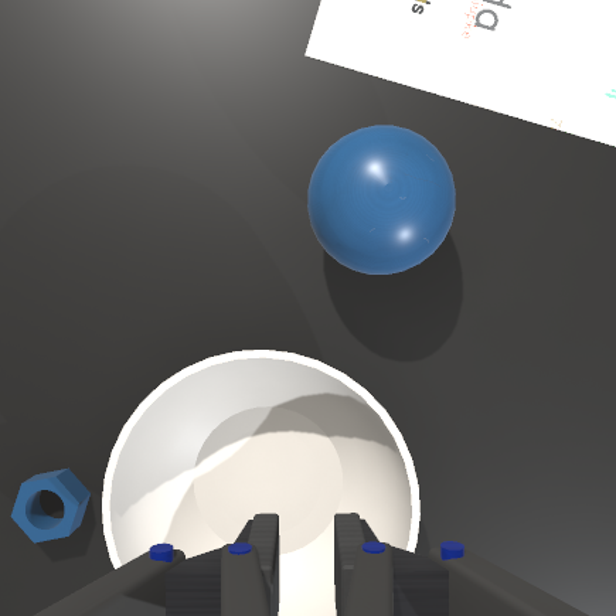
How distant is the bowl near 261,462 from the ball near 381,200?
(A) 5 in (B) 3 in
(A)
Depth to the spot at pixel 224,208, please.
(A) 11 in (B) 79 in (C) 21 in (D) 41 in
(A)
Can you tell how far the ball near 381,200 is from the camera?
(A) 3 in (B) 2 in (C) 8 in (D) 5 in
(C)
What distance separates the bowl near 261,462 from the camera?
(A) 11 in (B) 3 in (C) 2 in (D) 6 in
(A)
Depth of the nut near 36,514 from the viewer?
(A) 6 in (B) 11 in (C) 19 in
(B)
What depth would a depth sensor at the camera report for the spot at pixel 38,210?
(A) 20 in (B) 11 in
(B)
